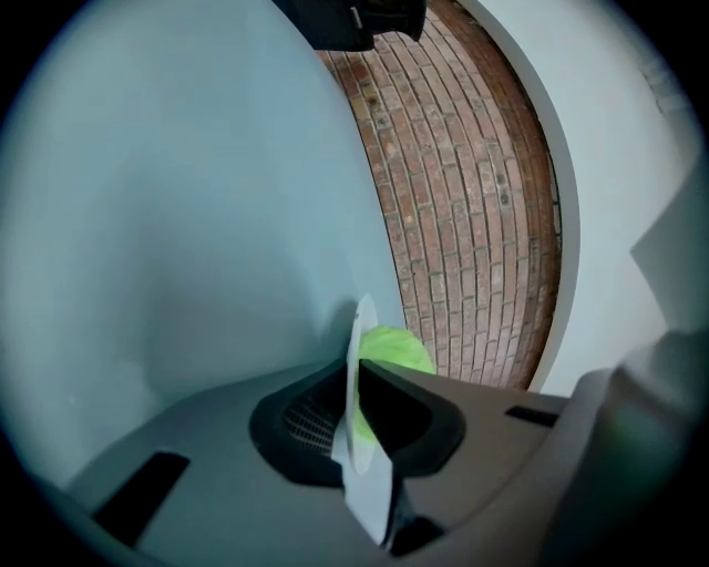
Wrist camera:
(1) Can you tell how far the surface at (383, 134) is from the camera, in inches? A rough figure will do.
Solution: 18 in
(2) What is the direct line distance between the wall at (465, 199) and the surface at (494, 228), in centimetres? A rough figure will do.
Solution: 14 cm
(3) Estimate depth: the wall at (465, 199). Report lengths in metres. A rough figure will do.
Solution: 0.45 m
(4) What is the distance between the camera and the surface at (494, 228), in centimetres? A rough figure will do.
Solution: 45 cm
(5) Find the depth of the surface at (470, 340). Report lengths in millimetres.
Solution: 608 mm
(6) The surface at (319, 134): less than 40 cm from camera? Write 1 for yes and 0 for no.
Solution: 1
